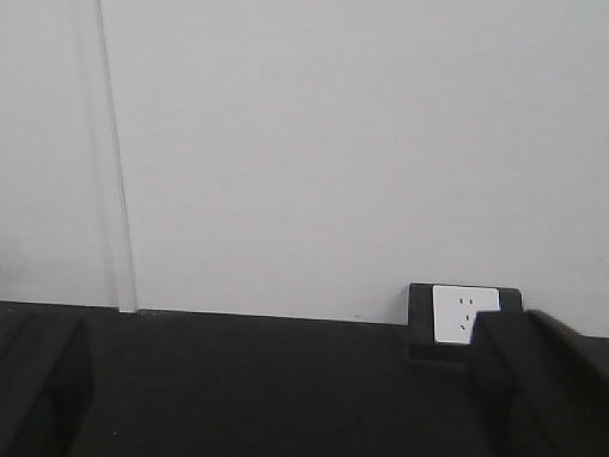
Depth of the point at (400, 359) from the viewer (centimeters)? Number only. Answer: 80
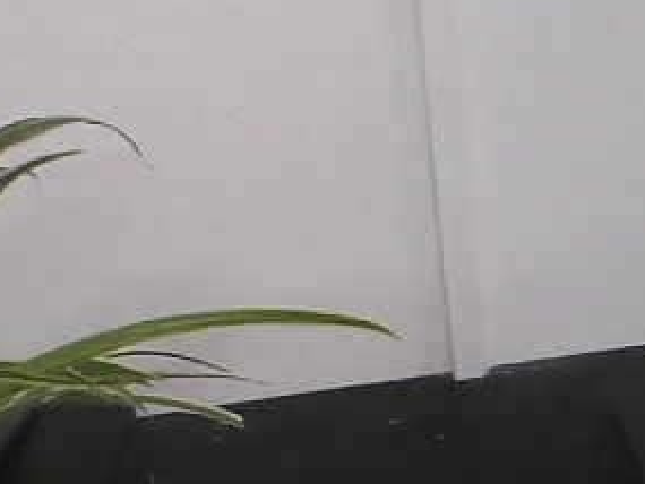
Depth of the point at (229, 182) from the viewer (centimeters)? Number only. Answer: 80
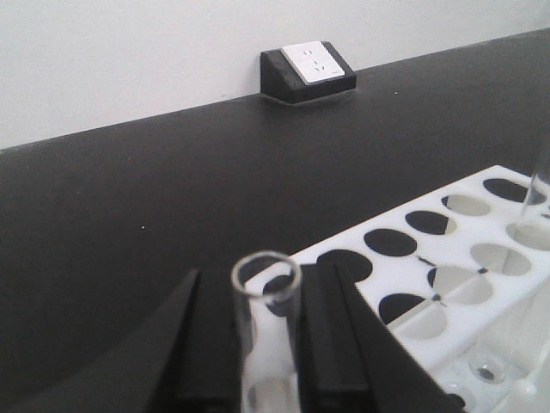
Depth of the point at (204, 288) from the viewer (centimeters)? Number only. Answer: 11
